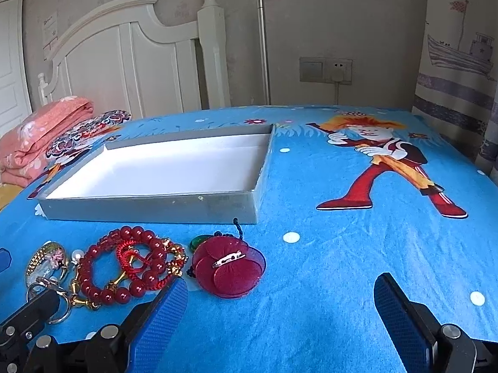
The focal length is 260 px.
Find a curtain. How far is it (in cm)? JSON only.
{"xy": [469, 58], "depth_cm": 35.9}
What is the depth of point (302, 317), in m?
0.14
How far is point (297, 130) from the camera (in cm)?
40.9
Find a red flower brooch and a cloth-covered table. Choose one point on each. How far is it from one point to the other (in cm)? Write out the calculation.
Red flower brooch: at (229, 266), depth ~ 15.0 cm
Cloth-covered table: at (364, 268), depth ~ 17.0 cm
Offset in the image plane ~ 8.8 cm
Depth offset = 17.0 - 15.0 = 2.0 cm
Distance = sqrt(offset in the image plane**2 + depth offset**2) = sqrt(8.8**2 + 2.0**2) = 9.0 cm
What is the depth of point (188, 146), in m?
0.35
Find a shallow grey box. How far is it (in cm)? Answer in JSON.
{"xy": [153, 205], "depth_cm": 20.7}
